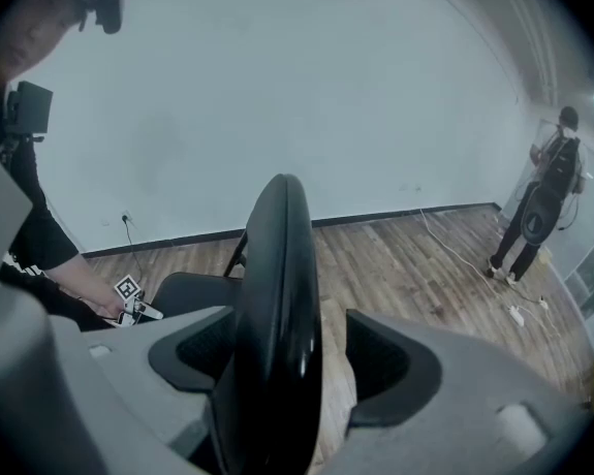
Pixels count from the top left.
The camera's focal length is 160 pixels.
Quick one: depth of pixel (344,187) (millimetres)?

1106 mm.

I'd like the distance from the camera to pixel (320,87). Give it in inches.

24.3 in.

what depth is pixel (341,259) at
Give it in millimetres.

1090 mm.

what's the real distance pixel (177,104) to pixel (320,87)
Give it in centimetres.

75.2 cm.

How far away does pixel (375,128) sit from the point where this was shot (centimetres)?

82.6 cm.

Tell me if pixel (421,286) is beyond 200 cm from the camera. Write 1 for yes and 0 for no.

0

